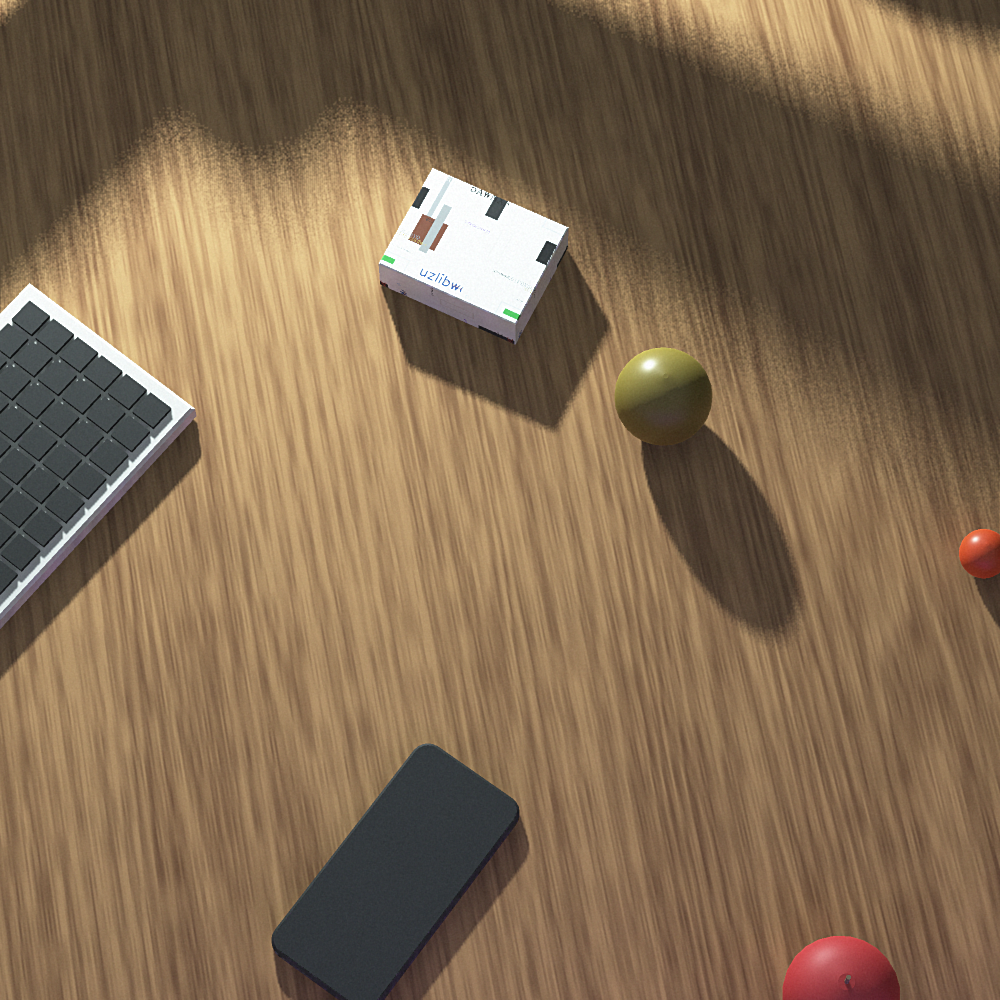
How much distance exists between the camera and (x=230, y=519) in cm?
182.6

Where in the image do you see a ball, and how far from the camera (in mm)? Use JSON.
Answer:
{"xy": [663, 396], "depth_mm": 1796}

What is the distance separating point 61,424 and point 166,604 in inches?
4.88

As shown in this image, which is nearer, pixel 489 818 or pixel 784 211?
pixel 489 818

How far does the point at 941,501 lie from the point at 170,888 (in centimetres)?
49.6

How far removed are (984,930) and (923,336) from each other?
1.186 feet

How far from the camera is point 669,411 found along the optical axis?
5.899ft

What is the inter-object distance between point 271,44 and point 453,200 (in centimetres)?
17.0

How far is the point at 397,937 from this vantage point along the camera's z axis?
172.3 cm

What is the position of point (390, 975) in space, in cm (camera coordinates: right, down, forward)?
(-6.0, 25.9, 171.5)

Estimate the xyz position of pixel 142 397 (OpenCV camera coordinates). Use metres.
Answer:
(-0.209, -0.060, 1.840)

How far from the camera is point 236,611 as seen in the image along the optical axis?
180.4 centimetres

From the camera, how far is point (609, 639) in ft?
5.90

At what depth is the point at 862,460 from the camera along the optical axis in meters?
1.84

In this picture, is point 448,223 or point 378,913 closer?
point 378,913

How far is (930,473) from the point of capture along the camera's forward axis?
1837 millimetres

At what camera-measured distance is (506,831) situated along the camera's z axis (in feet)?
5.73

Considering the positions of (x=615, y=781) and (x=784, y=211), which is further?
(x=784, y=211)
